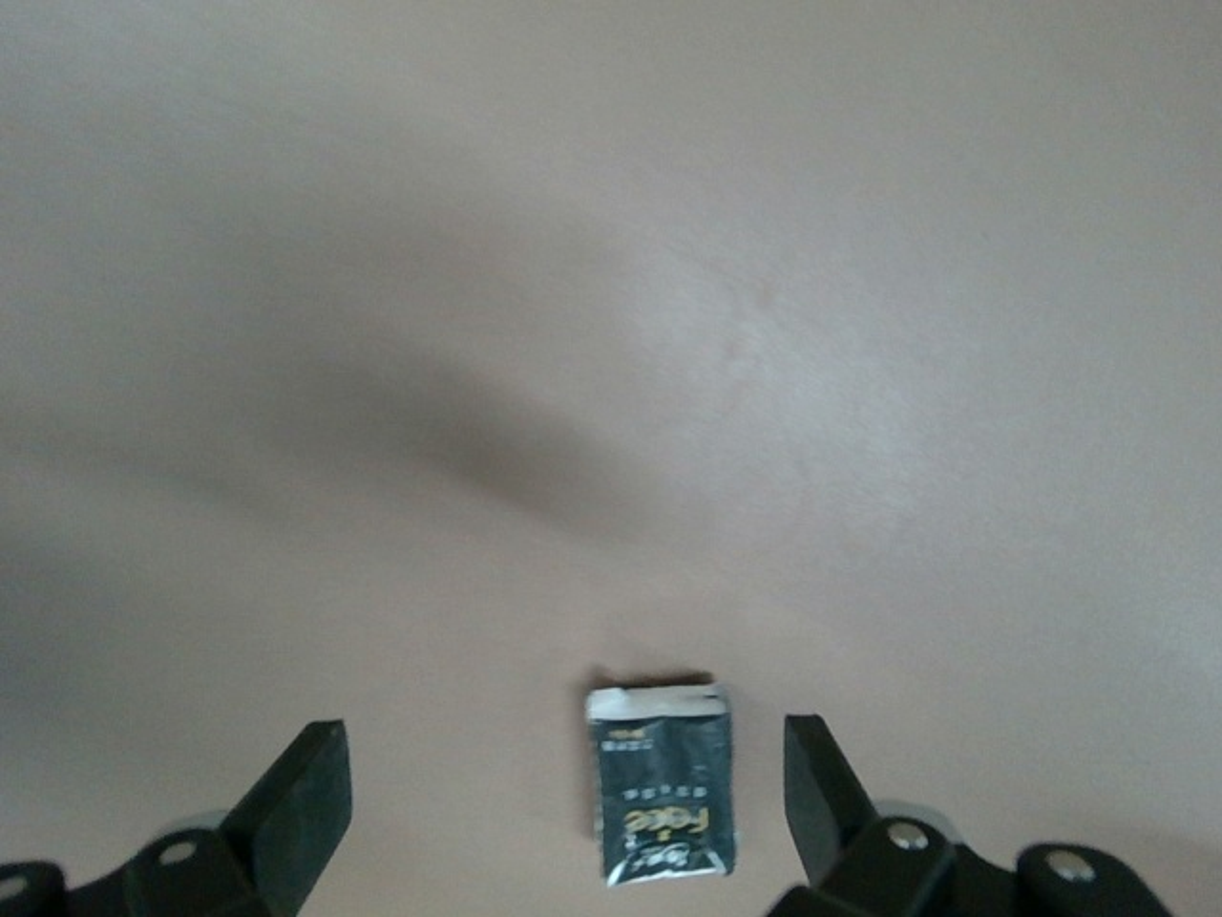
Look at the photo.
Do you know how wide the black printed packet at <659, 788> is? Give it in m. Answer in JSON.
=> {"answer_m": 0.050}
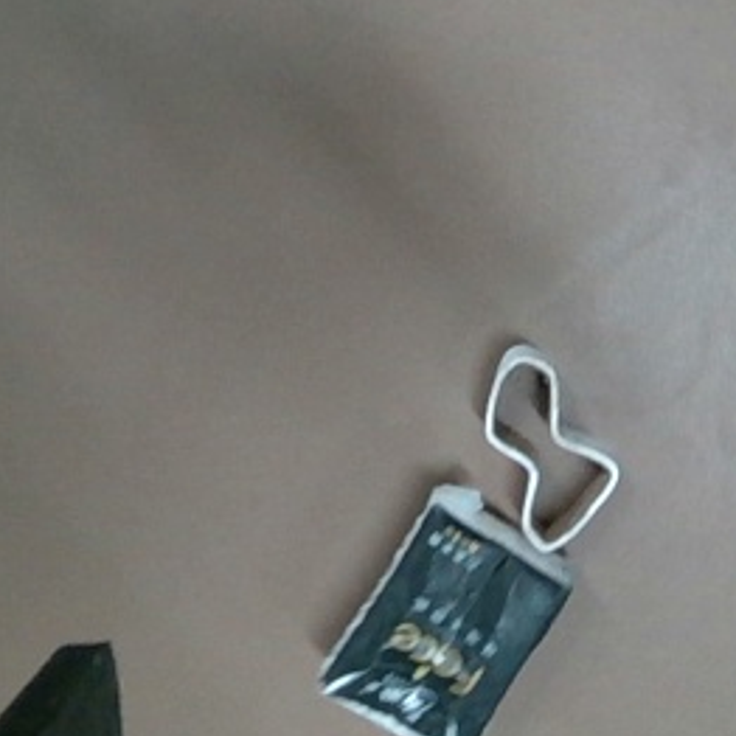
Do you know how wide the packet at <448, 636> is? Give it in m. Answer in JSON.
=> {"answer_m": 0.052}
